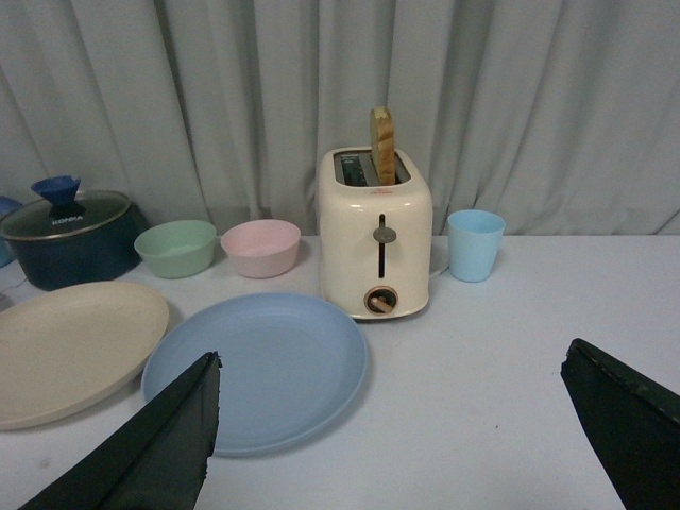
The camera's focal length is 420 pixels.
> Find the depth of the point at x=496, y=344. Tell me briefly.
About 48.5 centimeters from the camera.
> Of the point at x=514, y=115 and the point at x=480, y=344, which sits deeper in the scene? Tell me briefly.
Probably the point at x=514, y=115.
> Please tell me whether the point at x=257, y=344 or the point at x=573, y=232 is farther from the camera. Tell me briefly.
The point at x=573, y=232, it's more distant.
